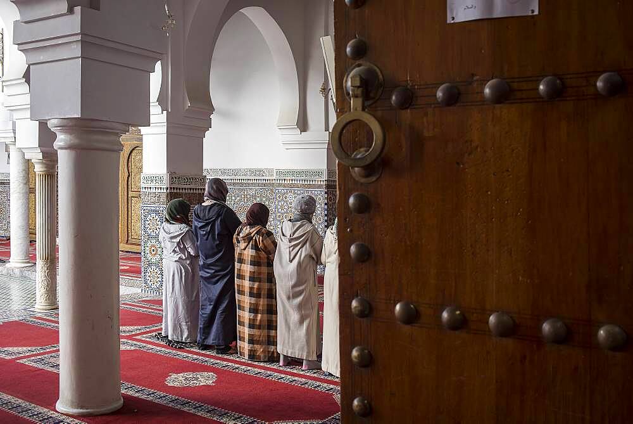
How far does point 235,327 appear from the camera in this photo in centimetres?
418

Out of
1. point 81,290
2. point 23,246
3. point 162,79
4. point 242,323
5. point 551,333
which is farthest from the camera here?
point 23,246

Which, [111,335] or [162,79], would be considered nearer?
[111,335]

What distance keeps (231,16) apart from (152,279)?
304 cm

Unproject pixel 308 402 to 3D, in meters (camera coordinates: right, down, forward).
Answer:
(-0.04, 0.93, 3.09)

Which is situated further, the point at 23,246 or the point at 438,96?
the point at 23,246

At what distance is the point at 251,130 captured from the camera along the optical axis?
8.11m

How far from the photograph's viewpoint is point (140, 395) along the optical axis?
3.19m

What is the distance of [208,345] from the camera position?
4.17m

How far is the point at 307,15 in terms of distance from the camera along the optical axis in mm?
6930

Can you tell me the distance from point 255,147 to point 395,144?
7109 mm

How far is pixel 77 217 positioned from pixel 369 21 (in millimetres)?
2037

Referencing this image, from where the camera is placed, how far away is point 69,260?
2.77 meters

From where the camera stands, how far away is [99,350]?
2814 mm

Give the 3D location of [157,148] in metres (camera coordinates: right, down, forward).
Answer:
(-1.51, -0.60, 5.98)

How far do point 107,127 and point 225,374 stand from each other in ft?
5.20

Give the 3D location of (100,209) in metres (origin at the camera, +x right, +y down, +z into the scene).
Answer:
(-0.96, -0.01, 2.80)

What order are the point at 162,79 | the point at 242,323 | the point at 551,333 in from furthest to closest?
the point at 162,79
the point at 242,323
the point at 551,333

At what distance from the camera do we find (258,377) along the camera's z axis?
3.53 metres

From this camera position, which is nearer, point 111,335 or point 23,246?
point 111,335

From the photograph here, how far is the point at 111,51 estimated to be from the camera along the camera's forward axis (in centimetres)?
277

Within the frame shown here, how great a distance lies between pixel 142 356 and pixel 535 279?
11.4 feet

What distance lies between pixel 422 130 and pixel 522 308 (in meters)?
0.33
